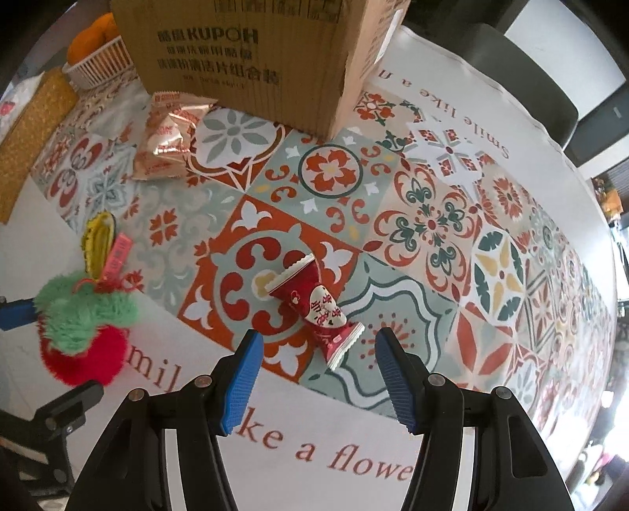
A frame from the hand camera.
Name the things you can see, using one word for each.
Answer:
Table, box, packets, basket, pom-poms, chair
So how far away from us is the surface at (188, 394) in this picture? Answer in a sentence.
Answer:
Looking through the camera, the surface at (188, 394) is about 6.6 centimeters away.
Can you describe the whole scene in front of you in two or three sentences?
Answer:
I'm looking down at a table with a colorful patterned covering, with my black, blue-tipped gripper fingers reaching in from the bottom. A small red and white wrapped packet lies between them, with a shiny copper-colored packet and a cardboard box farther back. On the left are fluffy green and red pom-poms with some small attached items, and a white basket holding orange round things sits near the top.
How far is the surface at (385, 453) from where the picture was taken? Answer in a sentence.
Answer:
The estimated depth of the surface at (385, 453) from the camera is 14.0 centimeters.
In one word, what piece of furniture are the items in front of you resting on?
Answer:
Table
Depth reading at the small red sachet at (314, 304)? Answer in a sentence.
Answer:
The camera is separated from the small red sachet at (314, 304) by 13.6 centimeters.
